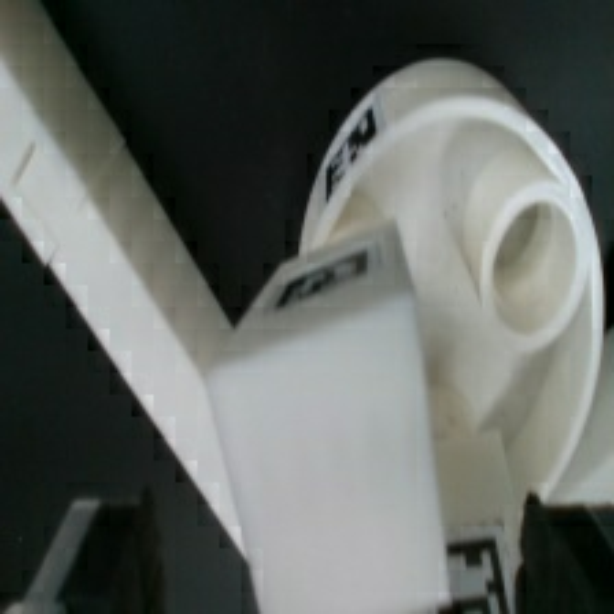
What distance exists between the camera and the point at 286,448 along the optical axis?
0.07m

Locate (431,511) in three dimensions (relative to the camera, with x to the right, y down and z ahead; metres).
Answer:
(0.021, 0.020, 0.075)

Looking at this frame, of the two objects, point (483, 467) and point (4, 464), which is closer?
point (483, 467)

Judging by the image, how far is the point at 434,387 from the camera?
6.68 inches

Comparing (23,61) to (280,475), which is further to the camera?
(23,61)

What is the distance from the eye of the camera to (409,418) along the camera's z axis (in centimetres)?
7.0

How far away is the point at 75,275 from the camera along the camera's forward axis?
0.14 meters

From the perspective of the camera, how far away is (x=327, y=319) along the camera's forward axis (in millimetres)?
70

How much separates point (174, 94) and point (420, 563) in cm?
12.0

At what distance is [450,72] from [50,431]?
0.595 feet

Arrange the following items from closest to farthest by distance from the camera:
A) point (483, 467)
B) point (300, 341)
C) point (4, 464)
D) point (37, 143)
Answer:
1. point (300, 341)
2. point (37, 143)
3. point (483, 467)
4. point (4, 464)

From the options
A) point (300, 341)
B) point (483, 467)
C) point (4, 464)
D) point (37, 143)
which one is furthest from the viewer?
point (4, 464)

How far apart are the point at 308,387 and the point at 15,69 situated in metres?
0.11

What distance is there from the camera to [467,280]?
159mm

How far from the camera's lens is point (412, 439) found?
0.07 m

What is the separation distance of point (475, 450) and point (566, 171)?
0.189 feet

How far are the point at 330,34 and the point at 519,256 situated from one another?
82mm

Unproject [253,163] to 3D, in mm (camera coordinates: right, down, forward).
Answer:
(-21, -28, 157)

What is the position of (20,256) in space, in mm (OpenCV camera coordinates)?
(-112, -10, 168)

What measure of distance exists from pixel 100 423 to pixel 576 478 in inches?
7.48

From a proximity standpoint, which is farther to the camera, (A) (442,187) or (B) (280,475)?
(A) (442,187)

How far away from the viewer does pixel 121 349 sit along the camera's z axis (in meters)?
0.14

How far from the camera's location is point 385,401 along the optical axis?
7.0 cm
